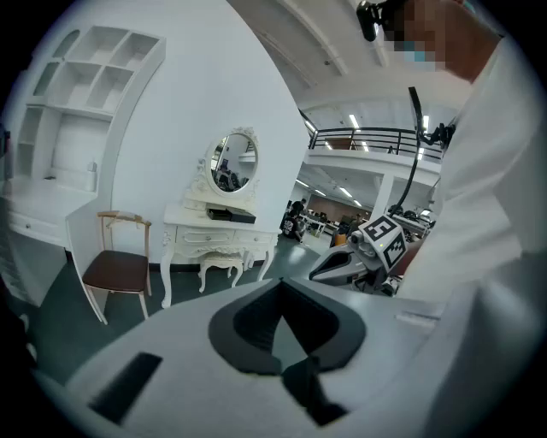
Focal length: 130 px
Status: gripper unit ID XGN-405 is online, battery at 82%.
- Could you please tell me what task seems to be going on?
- Possibly demonstrating or testing a hand-held gripper
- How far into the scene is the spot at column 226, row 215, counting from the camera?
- About 1.048 m
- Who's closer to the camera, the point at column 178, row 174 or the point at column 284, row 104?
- The point at column 178, row 174
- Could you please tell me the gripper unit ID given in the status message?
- The gripper unit ID is XGN-405.
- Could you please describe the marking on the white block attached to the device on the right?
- It has black-and-white square patterns that look like fiducial markers.
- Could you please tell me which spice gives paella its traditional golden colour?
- Saffron
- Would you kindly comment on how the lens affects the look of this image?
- The image has a wide fisheye distortion, with dark, rounded corners.
